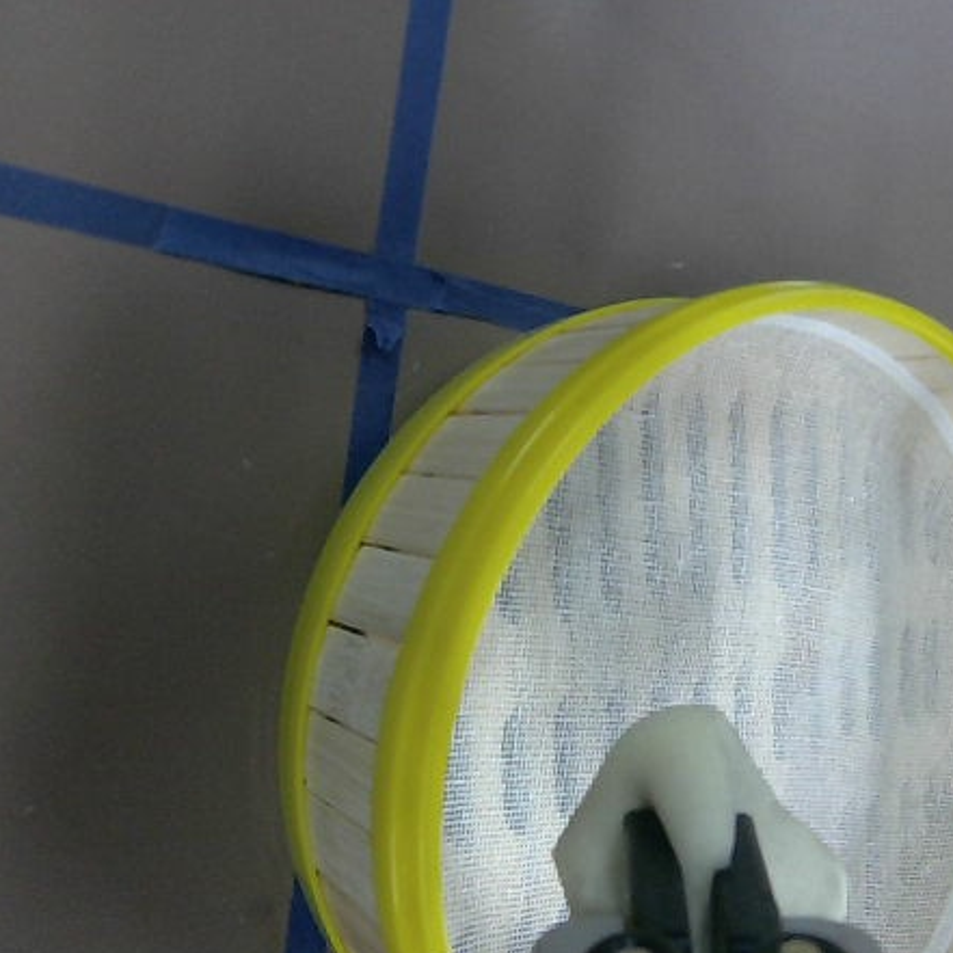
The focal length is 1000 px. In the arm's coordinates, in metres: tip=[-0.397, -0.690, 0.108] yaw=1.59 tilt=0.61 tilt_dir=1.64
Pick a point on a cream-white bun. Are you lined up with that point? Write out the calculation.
Cream-white bun: pixel (681, 796)
Spot straight below the gripper: (465, 755)
Offset right in the picture ≈ -0.005 m (as if seen from straight overhead; perspective puts the point's pixel right of the landing spot)
Offset up in the picture ≈ 0.015 m (as if seen from straight overhead; perspective puts the point's pixel below the landing spot)
Picture right, in the arm's axes = (cos(yaw), sin(yaw)) = (cos(1.59), sin(1.59)) = (-0.019, 1.000)
Picture up, in the arm's axes = (-sin(yaw), cos(yaw)) = (-1.000, -0.019)
Move = offset right × picture right + offset up × picture up = -0.005 × (-0.019, 1.000) + 0.015 × (-1.000, -0.019) = (-0.015, -0.005) m
Target = tip + move = (-0.397, -0.690) + (-0.015, -0.005) = (-0.412, -0.695) m
Distance to move = √((-0.015)² + (-0.005)²) = 0.016 m
Lined up (within 0.02 m)? 0.016 < 0.02, so yes
